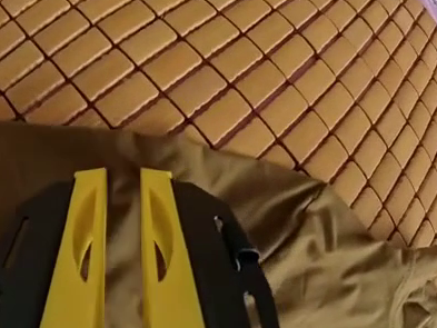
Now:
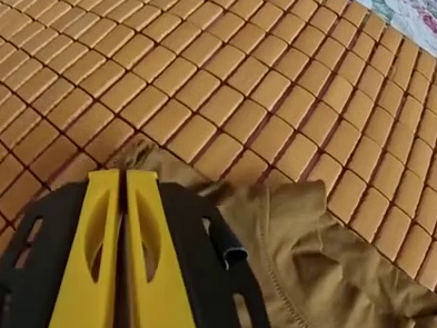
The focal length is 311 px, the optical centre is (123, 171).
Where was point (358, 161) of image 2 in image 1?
out of view
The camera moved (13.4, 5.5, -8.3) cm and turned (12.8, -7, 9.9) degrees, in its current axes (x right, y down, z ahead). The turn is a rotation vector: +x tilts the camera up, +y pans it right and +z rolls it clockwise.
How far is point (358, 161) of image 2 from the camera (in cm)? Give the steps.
In image 1: out of view, so can't triangulate
Depth by eye ≈ 21.0 cm
